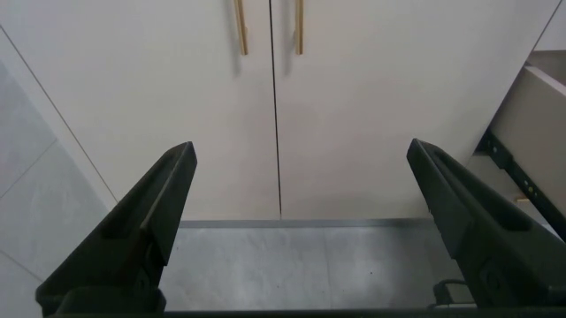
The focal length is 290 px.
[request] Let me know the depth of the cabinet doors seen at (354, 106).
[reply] About 0.484 m
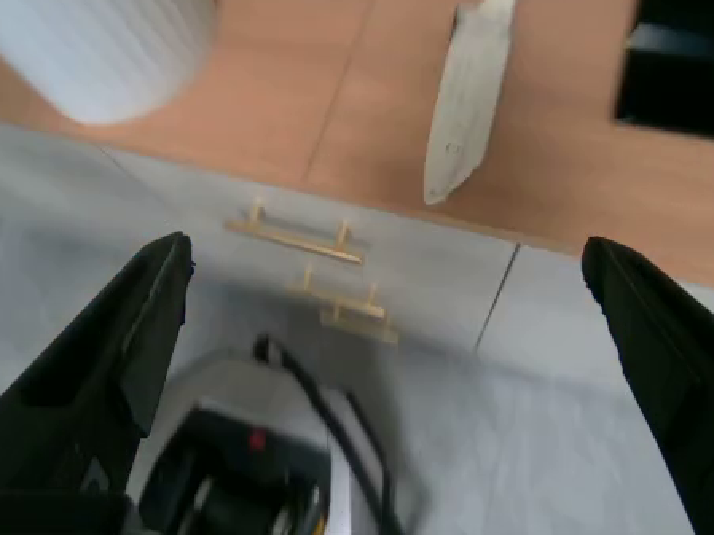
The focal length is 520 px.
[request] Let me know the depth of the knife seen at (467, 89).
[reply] About 0.338 m
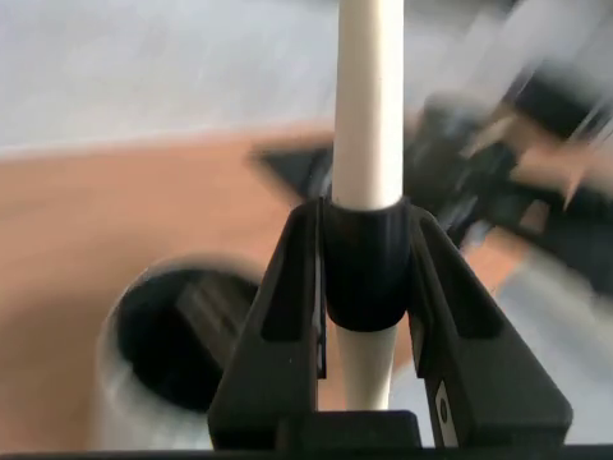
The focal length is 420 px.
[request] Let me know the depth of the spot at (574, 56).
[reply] About 1.543 m
